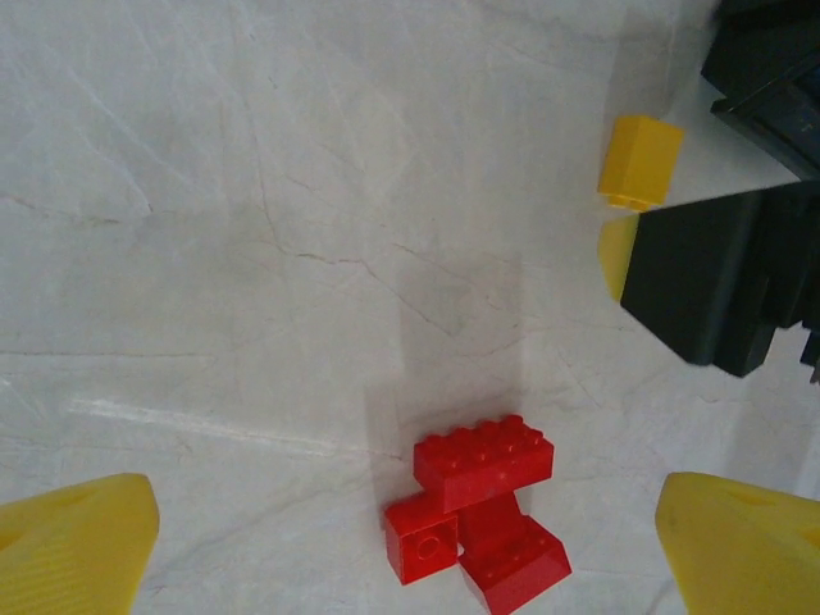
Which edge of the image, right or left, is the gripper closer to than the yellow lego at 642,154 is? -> left
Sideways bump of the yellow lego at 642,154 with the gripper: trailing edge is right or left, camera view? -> left
